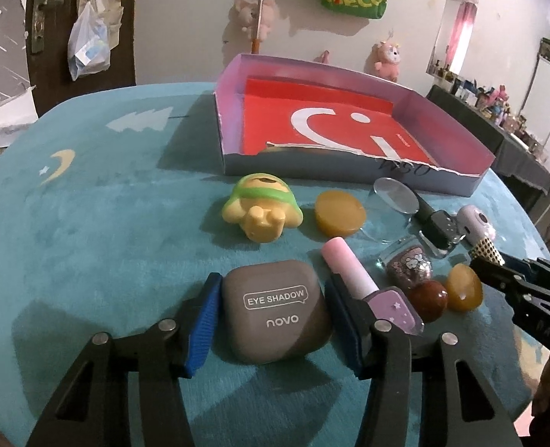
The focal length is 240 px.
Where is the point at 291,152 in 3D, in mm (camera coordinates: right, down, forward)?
(12, -50, 162)

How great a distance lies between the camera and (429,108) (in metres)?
0.299

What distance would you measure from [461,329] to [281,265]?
0.141 metres

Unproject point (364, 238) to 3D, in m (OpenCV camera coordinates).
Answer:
(0.065, 0.011, 0.164)

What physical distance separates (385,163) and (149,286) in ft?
0.625

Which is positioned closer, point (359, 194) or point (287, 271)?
point (287, 271)

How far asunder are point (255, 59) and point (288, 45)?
0.990 m

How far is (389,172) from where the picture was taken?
18.7 centimetres

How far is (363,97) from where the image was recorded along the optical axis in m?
0.336

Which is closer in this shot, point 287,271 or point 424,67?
point 287,271

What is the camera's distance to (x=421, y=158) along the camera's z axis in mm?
271

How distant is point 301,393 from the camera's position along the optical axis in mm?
92

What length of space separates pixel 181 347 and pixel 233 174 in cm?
14.5

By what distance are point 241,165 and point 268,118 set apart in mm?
132

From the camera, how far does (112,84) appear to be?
0.801 m

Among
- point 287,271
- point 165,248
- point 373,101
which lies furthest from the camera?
point 373,101

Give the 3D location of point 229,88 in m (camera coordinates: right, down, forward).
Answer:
(-0.047, -0.138, 0.212)

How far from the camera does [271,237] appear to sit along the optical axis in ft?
0.447

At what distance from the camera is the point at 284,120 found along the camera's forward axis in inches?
10.85

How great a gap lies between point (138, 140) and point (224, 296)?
0.673 feet

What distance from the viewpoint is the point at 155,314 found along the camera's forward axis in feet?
0.353

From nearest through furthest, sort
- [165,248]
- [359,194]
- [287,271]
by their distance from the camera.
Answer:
[287,271] → [165,248] → [359,194]

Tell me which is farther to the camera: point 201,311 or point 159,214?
point 159,214
